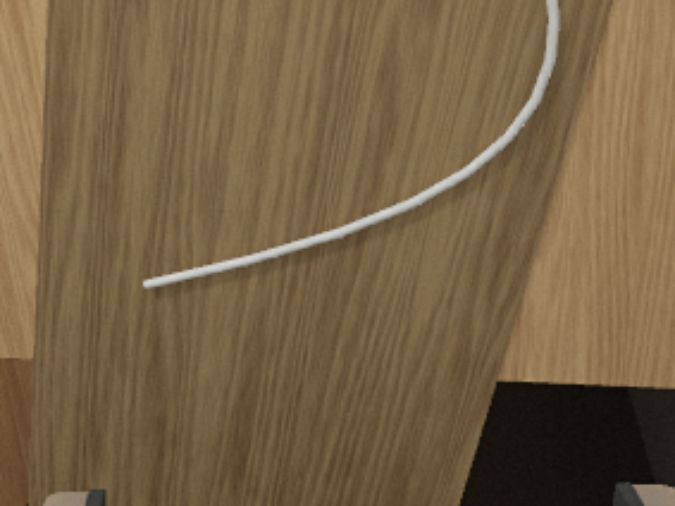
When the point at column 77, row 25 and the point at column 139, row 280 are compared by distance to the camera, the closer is the point at column 77, row 25.
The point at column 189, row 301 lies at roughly 485 millimeters from the camera.
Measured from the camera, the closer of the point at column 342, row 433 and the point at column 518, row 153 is the point at column 518, row 153.
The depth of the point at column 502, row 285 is 459 millimeters.
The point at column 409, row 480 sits 526 millimeters from the camera.
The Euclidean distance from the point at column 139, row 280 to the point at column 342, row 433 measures 140 millimeters.
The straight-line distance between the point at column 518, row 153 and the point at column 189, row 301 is 188 millimeters.
